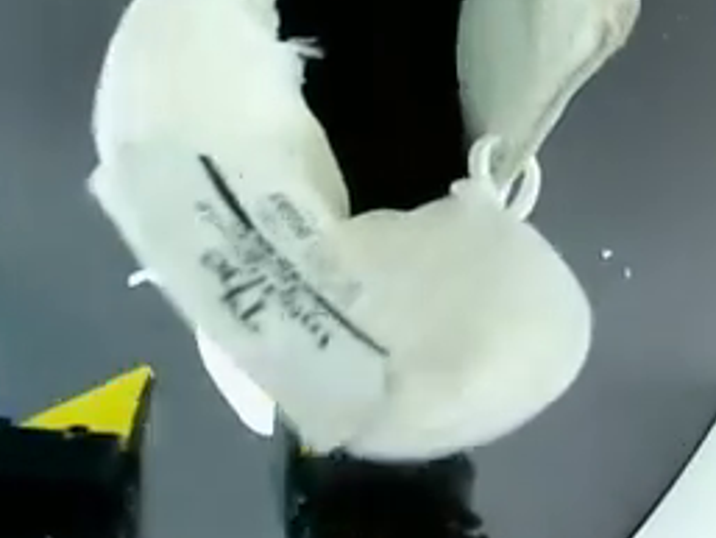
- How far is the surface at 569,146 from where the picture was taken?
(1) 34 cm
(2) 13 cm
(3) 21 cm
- 3
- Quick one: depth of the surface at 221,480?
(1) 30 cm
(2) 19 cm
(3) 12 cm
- 1
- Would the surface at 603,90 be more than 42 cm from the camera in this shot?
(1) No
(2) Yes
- 1
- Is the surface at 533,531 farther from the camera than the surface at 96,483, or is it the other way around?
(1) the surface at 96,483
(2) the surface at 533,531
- 2
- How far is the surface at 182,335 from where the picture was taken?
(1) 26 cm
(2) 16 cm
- 1
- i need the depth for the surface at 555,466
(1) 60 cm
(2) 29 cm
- 2
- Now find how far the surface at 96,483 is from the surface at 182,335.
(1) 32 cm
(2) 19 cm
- 2
